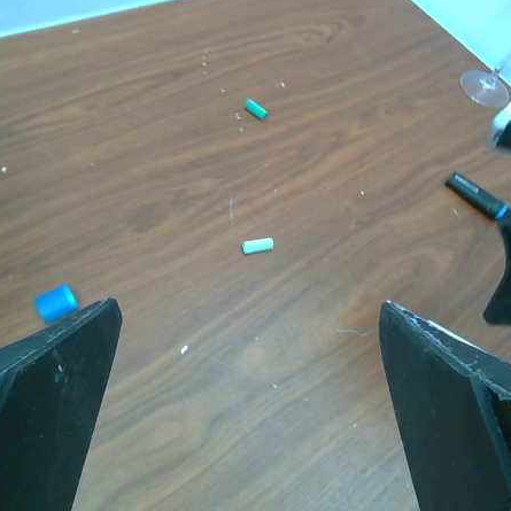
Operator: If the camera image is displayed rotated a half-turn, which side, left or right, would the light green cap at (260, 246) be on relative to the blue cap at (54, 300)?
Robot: Left.
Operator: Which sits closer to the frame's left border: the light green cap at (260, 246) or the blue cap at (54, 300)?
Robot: The blue cap.
